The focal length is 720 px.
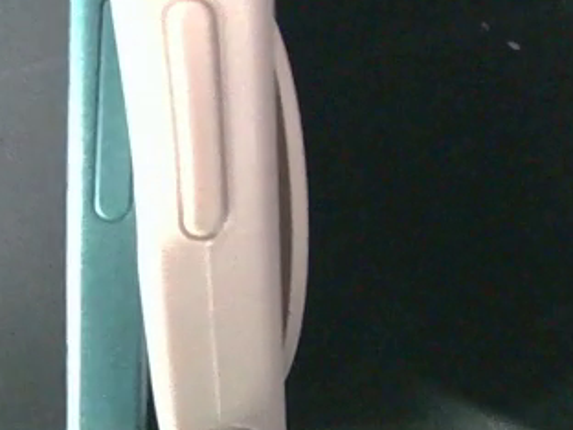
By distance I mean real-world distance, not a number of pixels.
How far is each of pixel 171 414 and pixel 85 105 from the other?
28mm

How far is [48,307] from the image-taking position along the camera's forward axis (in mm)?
167

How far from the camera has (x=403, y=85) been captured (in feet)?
0.339

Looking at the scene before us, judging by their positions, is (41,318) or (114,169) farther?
(41,318)

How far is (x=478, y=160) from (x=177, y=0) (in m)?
0.060

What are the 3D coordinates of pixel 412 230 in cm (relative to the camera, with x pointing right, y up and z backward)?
(1.8, -0.2, -10.7)

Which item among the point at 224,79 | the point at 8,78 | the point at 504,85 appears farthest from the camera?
the point at 8,78

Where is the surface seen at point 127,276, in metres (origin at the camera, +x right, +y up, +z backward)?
(-0.014, -0.005, -0.063)

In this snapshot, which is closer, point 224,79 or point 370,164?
point 224,79

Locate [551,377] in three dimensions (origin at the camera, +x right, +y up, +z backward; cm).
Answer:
(3.6, -2.2, -9.9)

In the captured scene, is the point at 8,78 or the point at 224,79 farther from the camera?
the point at 8,78

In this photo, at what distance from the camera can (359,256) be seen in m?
0.113

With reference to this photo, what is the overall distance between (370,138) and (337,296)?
1.05 inches

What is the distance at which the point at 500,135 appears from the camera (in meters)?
0.096

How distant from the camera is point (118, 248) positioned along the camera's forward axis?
0.063 metres

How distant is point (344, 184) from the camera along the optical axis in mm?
112

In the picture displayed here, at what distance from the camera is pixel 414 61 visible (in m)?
0.102

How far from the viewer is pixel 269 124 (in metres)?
0.054

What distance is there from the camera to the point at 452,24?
0.319ft

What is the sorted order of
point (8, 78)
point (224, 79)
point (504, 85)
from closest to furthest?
point (224, 79)
point (504, 85)
point (8, 78)

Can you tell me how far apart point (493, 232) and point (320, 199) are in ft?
0.092

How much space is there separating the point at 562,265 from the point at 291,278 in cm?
4.7

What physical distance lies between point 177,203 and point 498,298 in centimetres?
6.1
